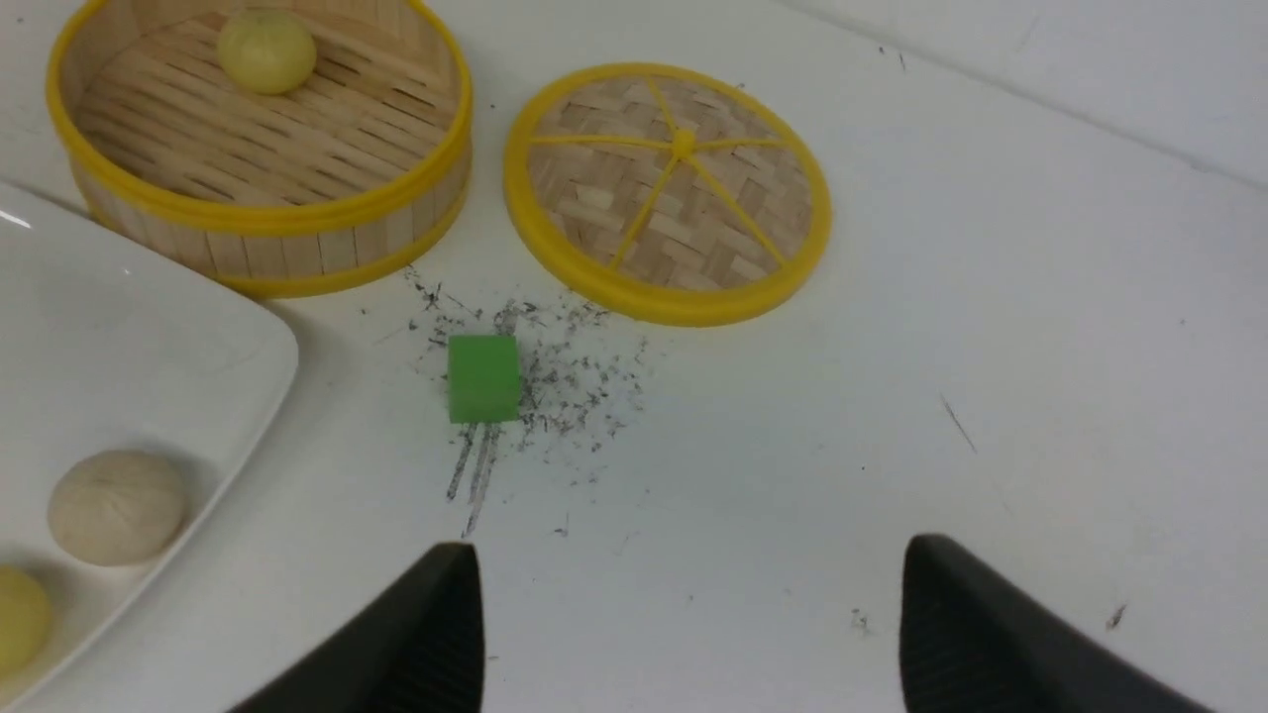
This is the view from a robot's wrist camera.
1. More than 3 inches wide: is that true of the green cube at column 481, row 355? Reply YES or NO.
NO.
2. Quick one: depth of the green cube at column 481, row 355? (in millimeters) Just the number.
465
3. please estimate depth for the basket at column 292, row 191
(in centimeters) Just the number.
50.3
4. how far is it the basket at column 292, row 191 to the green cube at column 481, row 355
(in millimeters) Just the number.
150
